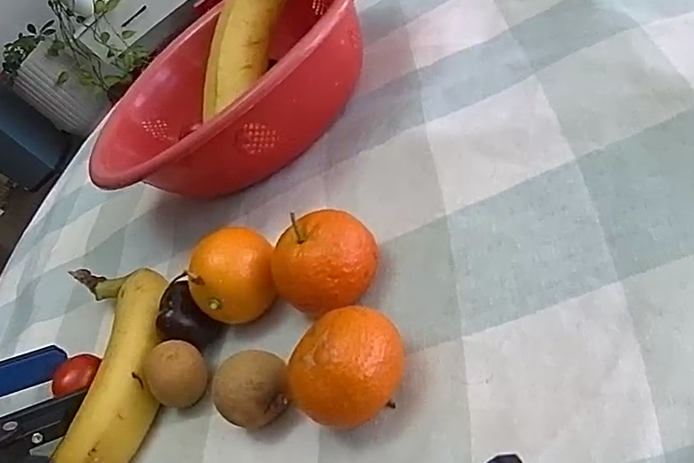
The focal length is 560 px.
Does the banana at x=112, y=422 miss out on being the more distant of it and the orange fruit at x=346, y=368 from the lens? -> no
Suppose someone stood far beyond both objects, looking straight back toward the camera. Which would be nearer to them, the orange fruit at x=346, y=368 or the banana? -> the banana
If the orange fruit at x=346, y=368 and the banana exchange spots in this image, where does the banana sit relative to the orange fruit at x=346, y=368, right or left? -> right
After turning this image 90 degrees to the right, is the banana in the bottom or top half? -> top
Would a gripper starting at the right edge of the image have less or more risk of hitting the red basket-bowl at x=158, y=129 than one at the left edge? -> less
